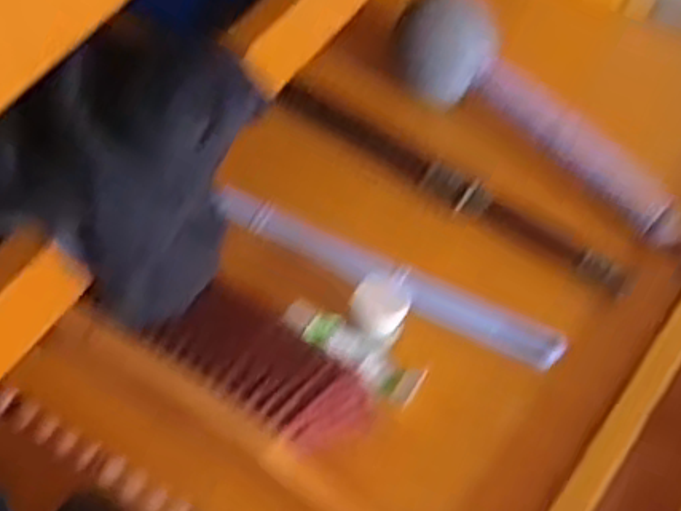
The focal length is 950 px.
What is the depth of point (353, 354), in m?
0.600
